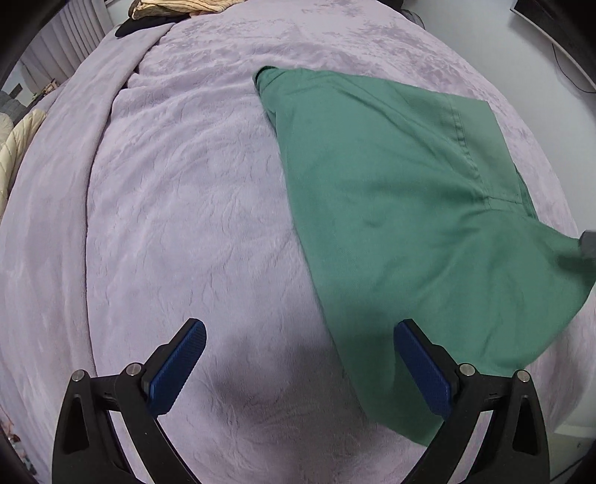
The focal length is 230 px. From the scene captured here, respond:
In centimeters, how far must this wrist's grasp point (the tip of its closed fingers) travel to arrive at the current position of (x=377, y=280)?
5.3

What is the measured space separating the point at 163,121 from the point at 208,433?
34.8 cm

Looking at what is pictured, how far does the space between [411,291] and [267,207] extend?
0.13 m

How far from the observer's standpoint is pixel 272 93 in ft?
0.62

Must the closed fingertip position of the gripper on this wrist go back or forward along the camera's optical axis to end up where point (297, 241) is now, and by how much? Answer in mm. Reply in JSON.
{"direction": "forward", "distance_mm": 50}

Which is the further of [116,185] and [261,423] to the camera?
[116,185]

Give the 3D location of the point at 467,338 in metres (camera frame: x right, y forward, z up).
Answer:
(0.119, 0.120, -0.061)

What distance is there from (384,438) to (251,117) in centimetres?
34.0

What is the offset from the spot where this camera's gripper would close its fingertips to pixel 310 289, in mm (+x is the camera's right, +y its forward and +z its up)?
(9, 39, 7)

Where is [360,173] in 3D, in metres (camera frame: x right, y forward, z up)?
(0.043, 0.147, 0.054)

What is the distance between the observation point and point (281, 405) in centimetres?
14.5

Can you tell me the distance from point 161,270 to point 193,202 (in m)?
0.07

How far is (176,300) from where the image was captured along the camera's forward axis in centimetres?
17.2

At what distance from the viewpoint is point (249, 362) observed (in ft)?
0.51

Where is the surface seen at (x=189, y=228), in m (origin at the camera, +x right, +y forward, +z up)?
(-0.097, 0.188, 0.021)

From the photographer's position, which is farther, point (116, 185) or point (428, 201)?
point (116, 185)

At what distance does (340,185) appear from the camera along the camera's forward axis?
15.0 centimetres

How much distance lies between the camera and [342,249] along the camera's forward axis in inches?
5.76

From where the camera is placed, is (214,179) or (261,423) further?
(214,179)

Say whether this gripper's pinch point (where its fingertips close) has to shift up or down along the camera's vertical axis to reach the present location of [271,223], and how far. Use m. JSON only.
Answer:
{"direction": "up", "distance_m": 0.058}

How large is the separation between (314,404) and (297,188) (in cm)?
16.4

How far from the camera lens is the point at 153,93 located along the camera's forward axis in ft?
0.78

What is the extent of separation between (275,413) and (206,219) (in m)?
0.17

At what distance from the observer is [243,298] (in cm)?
17.0

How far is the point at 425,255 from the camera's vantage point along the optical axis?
0.449 ft
